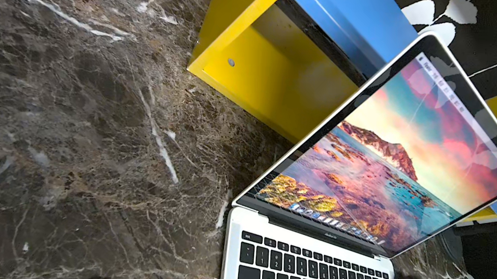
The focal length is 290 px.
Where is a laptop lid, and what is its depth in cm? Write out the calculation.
Location: (410, 158)
Edge pixels: (323, 239), (483, 100)
Apparent size = √((483 - 323)² + (239 - 100)²) = 212 px
Real size ≈ 21.3 cm
Distance from the camera = focal length · real size / apparent size = 290 · 21.3 / 212 = 29.1 cm
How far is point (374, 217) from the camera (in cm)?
33.7
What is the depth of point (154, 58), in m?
0.28
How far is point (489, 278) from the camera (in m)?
0.69
